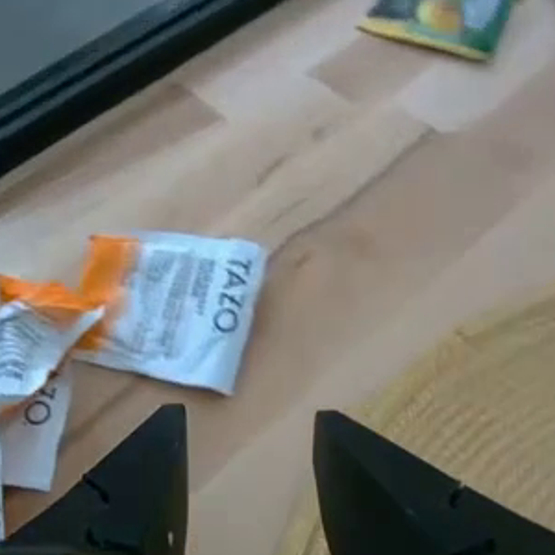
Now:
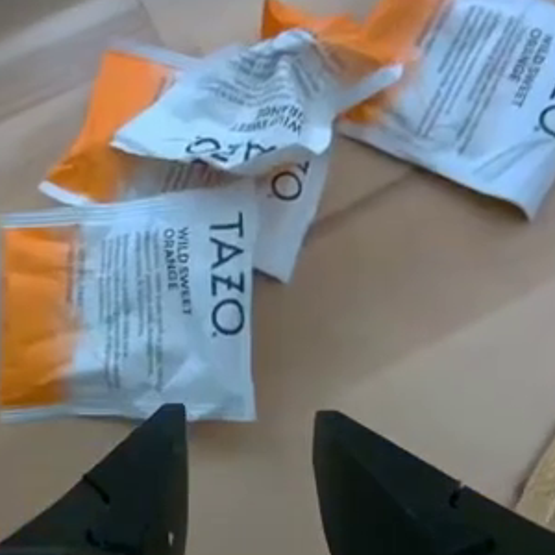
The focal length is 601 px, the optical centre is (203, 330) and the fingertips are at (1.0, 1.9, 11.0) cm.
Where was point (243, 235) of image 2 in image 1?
out of view
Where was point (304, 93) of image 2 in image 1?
[31, 343]
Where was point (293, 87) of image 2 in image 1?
[17, 344]
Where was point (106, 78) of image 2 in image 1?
out of view
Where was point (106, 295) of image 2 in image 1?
out of view
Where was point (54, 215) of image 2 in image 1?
out of view
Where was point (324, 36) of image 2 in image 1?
[34, 301]
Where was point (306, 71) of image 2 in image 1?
[29, 327]
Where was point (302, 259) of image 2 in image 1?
[58, 469]
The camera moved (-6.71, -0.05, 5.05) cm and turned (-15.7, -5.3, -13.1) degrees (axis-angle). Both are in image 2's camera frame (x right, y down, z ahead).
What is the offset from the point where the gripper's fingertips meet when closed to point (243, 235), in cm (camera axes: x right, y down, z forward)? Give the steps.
Same point in image 1: out of view, so can't triangulate
Estimated depth ≈ 17.0 cm
Right of the camera = (x − centre x) × depth / focal length = (243 − 203) × 17.0 / 601 = 1.1 cm
Down from the camera = (y − centre y) × depth / focal length = (235 − 330) × 17.0 / 601 = -2.7 cm
From the fingertips = (right, down, depth) − fingertips = (1.1, -2.7, 17.0) − (1.0, 1.9, 11.0) = (0.1, -4.6, 6.0) cm
Is that point where the fingertips would close? no
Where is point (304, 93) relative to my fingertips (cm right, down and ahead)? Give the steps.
Same point in image 1: (31, 343)
Lens distortion: small
With the camera's turn undone = (31, 343) rotated by (15.7, 5.3, 13.1) degrees = (105, 143)
Parallax in x = 105 − 304 = -199 px
Pixels from centre = 105 − 203 = -98 px
Depth = (focal length × move right − pixels from centre × move ahead) / parallax = (601 × (-6.71) − (-98) × 5.05) / (-199) = (-4032.71 − (-494.9)) / (-199) = -3537.81 / (-199) = 17.8 cm
Right of the camera = (x − centre x) × depth / focal length = (304 − 203) × 17.8 / 601 = 3.0 cm
Down from the camera = (y − centre y) × depth / focal length = (93 − 330) × 17.8 / 601 = -7.0 cm
From the fingertips = (right, down, depth) − fingertips = (3.0, -7.0, 17.8) − (1.0, 1.9, 11.0) = (2.0, -8.9, 6.8) cm
Is that point where the fingertips would close? no
